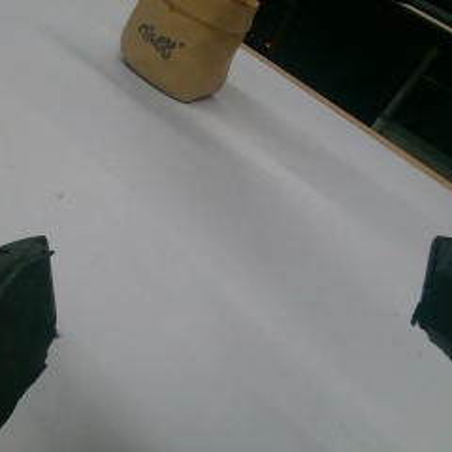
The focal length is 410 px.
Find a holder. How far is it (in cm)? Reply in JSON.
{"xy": [183, 46], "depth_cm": 27.9}
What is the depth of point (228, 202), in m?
0.23
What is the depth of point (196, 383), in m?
0.14
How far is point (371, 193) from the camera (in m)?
0.32
